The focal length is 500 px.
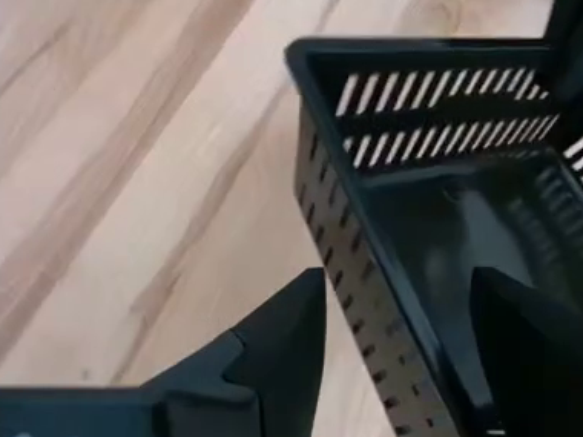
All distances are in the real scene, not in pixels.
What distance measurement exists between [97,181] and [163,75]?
72 millimetres

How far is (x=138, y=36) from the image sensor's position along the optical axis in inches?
11.36

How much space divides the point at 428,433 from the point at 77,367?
18.0 centimetres

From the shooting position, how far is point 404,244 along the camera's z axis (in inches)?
6.54

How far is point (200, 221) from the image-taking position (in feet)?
0.89

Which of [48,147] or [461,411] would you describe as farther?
[48,147]

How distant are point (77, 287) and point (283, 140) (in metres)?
0.14

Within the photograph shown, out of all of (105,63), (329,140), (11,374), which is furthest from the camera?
(105,63)

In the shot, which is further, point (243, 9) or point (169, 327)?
point (243, 9)

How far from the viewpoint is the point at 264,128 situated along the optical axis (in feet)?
0.99

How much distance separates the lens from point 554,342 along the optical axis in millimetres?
67

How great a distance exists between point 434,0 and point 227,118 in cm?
21.5

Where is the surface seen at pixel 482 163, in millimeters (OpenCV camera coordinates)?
(77, -22, 191)

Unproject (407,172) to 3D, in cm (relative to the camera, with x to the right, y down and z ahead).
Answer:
(4.2, -1.7, 17.7)

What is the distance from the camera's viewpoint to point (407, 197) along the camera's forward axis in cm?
17.4

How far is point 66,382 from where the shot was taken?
0.23 metres

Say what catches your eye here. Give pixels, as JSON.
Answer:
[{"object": "wall", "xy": [372, 305]}]

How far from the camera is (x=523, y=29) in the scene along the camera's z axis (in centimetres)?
42.0
